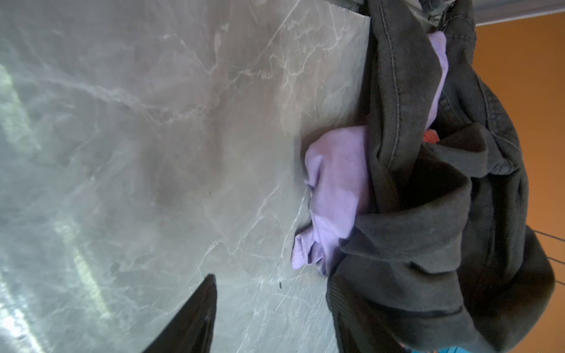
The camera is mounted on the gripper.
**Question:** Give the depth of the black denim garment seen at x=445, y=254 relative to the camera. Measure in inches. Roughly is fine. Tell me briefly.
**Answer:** Around 5 inches.

